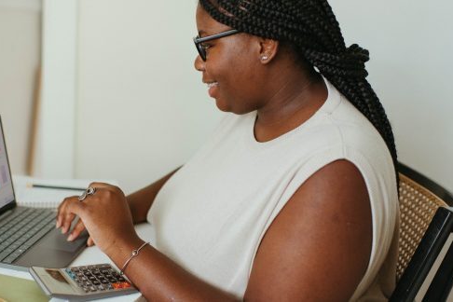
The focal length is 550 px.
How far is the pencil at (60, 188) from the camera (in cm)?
155.3
